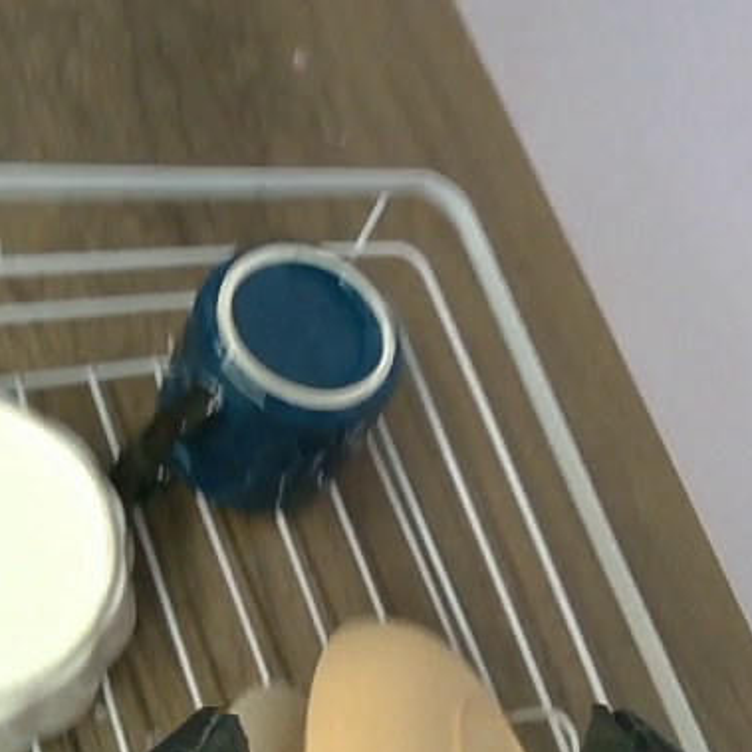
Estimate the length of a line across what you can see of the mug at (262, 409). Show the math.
True size ~ 11.7 cm
Opposite edges: (218, 504), (336, 255)
Size in pixels = sqrt((336 - 218)**2 + (504 - 255)**2) = 276 px
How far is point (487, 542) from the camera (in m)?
0.421
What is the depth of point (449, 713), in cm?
24.5
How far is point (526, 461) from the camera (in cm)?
45.7
